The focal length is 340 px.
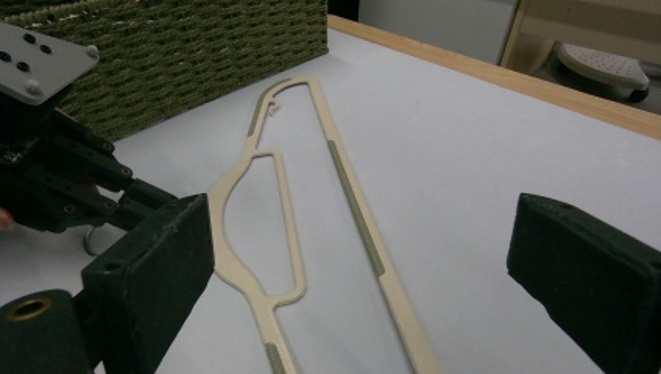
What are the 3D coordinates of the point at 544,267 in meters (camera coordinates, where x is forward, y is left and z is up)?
(0.084, -0.054, -0.020)

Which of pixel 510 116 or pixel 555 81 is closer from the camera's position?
pixel 510 116

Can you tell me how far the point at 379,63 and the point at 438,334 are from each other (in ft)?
1.155

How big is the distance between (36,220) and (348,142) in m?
0.235

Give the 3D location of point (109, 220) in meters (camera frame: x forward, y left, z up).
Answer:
(0.214, 0.140, -0.021)

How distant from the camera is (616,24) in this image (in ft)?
3.498

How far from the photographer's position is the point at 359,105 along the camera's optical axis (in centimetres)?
36.8

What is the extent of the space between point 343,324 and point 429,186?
0.443ft

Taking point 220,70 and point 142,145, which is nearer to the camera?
point 142,145

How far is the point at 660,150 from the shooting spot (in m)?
0.296

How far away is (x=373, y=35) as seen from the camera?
0.555 m

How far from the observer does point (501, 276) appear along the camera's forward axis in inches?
8.43

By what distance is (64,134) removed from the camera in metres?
0.214

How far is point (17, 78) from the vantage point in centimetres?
16.4

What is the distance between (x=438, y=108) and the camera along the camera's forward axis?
1.178ft

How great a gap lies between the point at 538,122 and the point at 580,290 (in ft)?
1.028

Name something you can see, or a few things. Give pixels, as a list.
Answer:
- hanger (354, 203)

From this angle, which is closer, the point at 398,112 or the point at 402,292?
the point at 402,292
